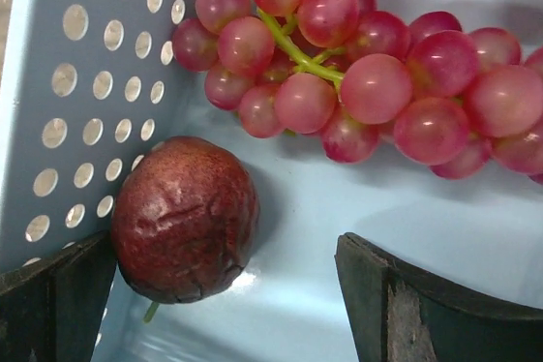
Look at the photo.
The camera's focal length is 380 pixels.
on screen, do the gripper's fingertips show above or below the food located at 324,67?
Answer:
Below
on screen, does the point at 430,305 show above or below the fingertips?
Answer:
Below
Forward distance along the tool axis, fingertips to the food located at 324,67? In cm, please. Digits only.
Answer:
2.7
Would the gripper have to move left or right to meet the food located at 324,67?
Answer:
right
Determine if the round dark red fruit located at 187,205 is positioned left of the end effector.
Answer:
Yes
